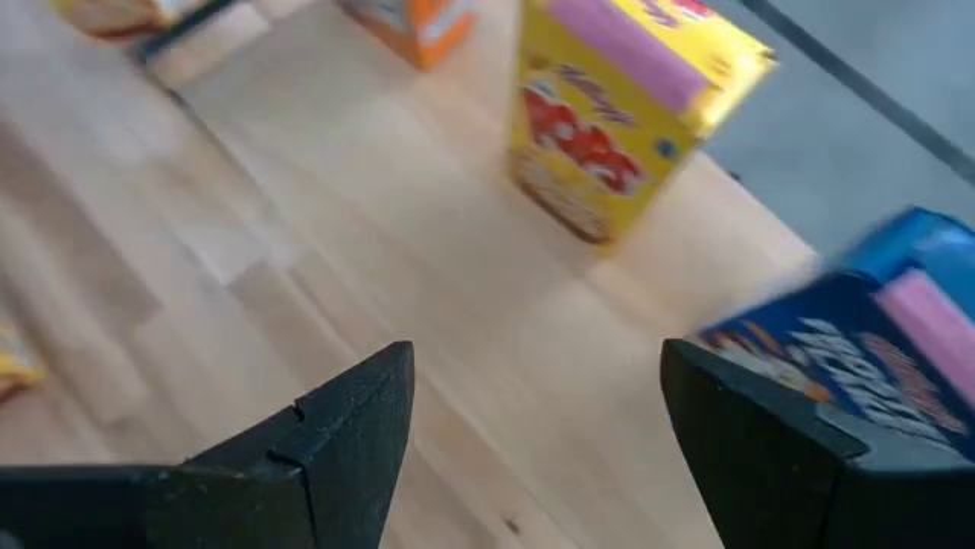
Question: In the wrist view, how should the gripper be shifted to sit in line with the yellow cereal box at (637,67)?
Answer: right 31 millimetres and up 62 millimetres

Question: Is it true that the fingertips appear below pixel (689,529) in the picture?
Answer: no

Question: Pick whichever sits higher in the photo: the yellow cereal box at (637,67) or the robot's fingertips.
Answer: the yellow cereal box at (637,67)

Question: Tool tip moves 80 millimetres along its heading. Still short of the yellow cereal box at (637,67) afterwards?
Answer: no

